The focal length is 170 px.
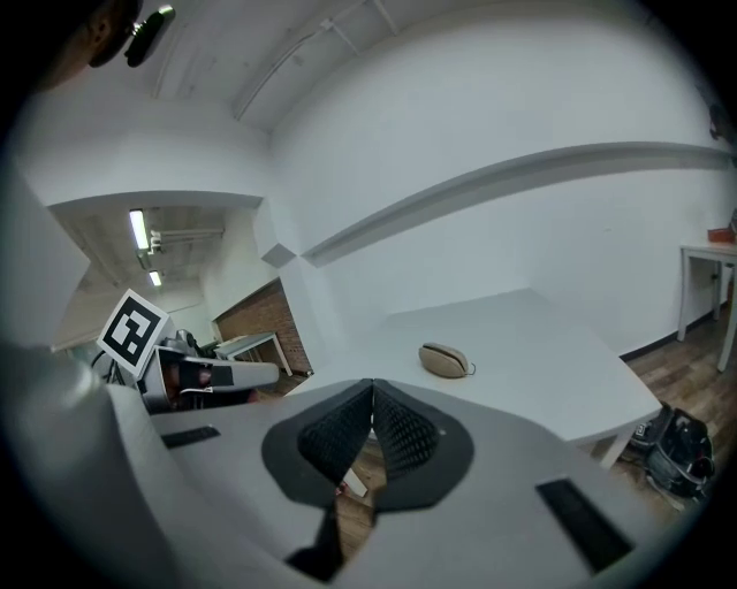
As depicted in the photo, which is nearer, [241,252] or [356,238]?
[356,238]

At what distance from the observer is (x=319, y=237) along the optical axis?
1433 millimetres

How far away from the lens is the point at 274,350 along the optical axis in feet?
8.749

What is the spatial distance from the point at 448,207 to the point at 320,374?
1240 millimetres

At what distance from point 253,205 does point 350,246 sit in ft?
3.759

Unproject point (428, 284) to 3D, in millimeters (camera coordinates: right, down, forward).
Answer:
(430, -72, 1231)

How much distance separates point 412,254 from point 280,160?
1733 mm

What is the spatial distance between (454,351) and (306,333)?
5.322 feet

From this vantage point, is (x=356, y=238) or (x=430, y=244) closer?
(x=430, y=244)

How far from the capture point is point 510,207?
842mm

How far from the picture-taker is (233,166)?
3.805ft

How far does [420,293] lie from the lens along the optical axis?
1278mm

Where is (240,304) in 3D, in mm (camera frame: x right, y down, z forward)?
(-2642, 198, 3070)

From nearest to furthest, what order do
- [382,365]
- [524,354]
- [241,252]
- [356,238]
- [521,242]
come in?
1. [524,354]
2. [382,365]
3. [521,242]
4. [356,238]
5. [241,252]

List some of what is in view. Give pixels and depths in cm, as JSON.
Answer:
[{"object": "case", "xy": [445, 360], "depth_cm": 43.7}]

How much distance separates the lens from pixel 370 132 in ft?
3.288

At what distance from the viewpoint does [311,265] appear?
1.675 m

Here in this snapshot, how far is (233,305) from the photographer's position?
2.974m
